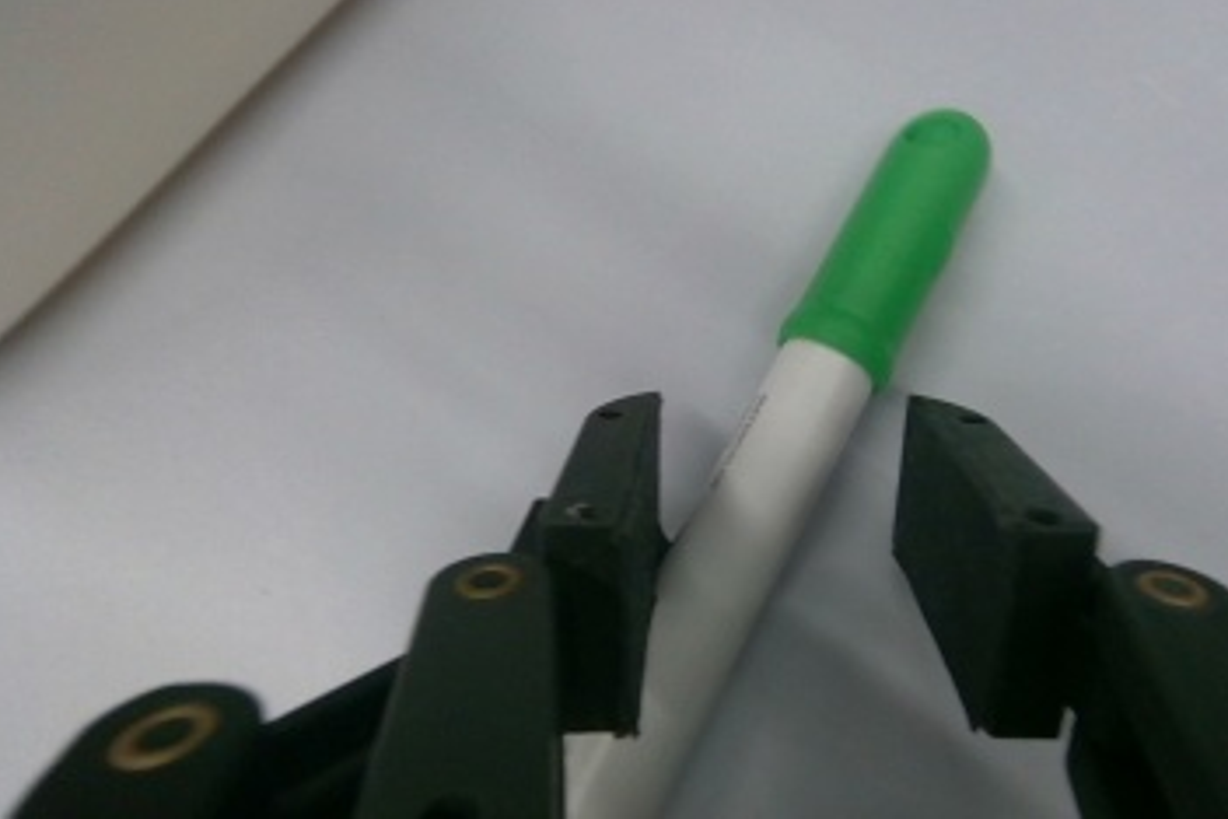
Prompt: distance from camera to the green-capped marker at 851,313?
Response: about 11.0cm

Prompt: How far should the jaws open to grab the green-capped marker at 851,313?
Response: about 1.5cm

